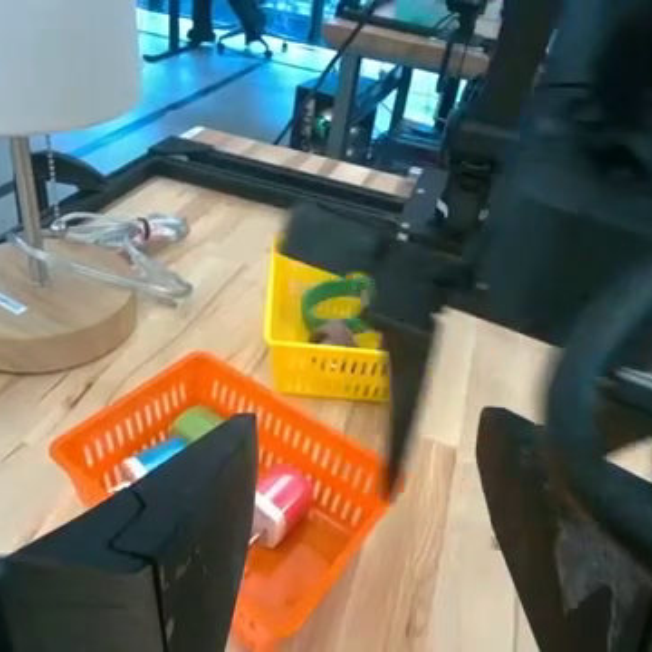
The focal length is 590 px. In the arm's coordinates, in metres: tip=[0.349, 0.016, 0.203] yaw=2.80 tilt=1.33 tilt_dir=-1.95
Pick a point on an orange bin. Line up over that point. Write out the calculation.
Orange bin: pixel (294, 571)
Spot straight below the gripper: below the image
Gap right in the image ~ 0.004 m
Gap up in the image ~ 0.111 m
Image right, in the arm's axes = (cos(yaw), sin(yaw)) = (cos(2.80), sin(2.80)) = (-0.942, 0.335)
Image up, in the arm's axes = (-sin(yaw), cos(yaw)) = (-0.335, -0.942)
Move = gap right * image right + gap up * image up = 0.004 * (-0.942, 0.335) + 0.111 * (-0.335, -0.942) = (-0.041, -0.103) m
New position = tip + move = (0.349, 0.016) + (-0.041, -0.103) = (0.308, -0.087) m
Distance to move = sqrt((-0.041)**2 + (-0.103)**2) = 0.111 m
Lined up before the move (within 0.02 m)? 0.111 >= 0.02, so no
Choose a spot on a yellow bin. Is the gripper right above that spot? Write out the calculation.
Yellow bin: pixel (335, 372)
Spot straight below the gripper: below the image
Gap right in the image ~ 0.025 m
Gap up in the image ~ 0.248 m
Image right, in the arm's axes = (cos(yaw), sin(yaw)) = (cos(2.80), sin(2.80)) = (-0.942, 0.335)
Image up, in the arm's axes = (-sin(yaw), cos(yaw)) = (-0.335, -0.942)
Move = gap right * image right + gap up * image up = 0.025 * (-0.942, 0.335) + 0.248 * (-0.335, -0.942) = (-0.107, -0.225) m
New position = tip + move = (0.349, 0.016) + (-0.107, -0.225) = (0.242, -0.209) m
Distance to move = sqrt((-0.107)**2 + (-0.225)**2) = 0.249 m
Lined up (within 0.02 m)? 0.249 >= 0.02, so no
